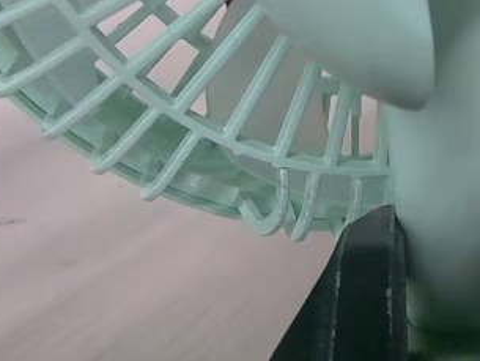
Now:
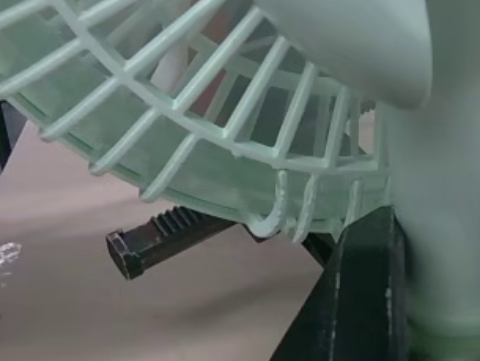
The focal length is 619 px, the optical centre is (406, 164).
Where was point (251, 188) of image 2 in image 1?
moved
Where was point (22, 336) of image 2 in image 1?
out of view
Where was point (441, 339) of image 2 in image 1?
moved
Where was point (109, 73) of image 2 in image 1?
moved
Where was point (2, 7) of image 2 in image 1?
moved
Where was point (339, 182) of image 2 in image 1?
moved
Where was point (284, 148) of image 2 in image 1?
moved
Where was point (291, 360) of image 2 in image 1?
on the gripper
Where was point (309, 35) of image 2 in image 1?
moved
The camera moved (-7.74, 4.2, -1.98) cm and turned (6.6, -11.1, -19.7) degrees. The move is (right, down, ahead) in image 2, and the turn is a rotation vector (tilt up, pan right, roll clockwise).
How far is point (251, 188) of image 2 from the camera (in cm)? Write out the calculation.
In image 1: it moved, so can't triangulate
Depth ≈ 10.0 cm
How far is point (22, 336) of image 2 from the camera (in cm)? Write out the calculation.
In image 1: out of view, so can't triangulate
Depth ≈ 22.8 cm
